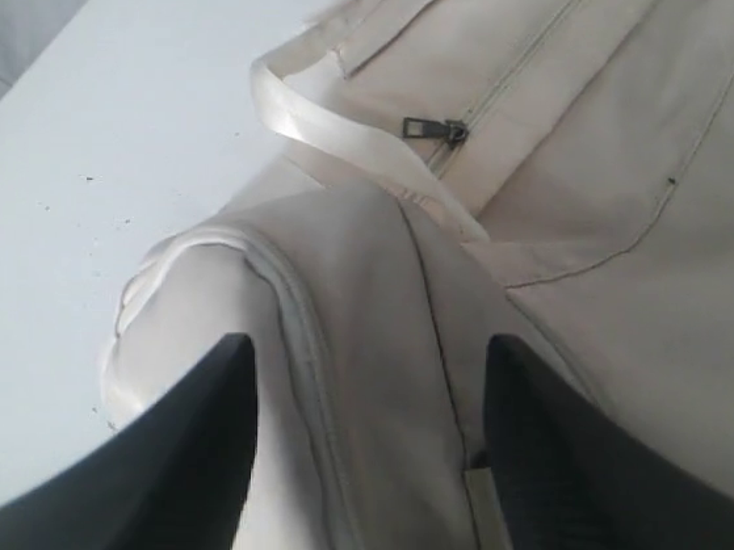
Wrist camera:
- Ignoring left-right and up-down, how far ahead of the fingers along the tool axis is the zipper slider at (453,131)? Give it in mm. Just the number.
= 219
- Left or right: which way must the jaws travel to line up with the zipper slider at (453,131)?
= right
